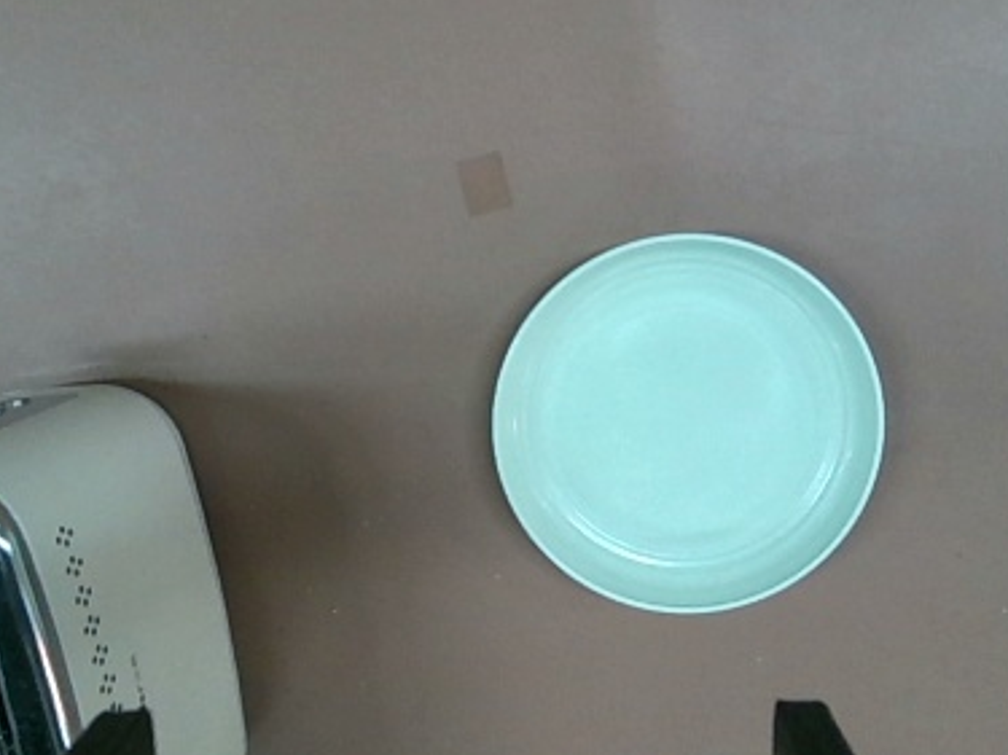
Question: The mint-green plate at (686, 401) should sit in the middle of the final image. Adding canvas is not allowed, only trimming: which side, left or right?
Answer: left

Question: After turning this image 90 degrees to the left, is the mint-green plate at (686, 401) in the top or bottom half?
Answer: top

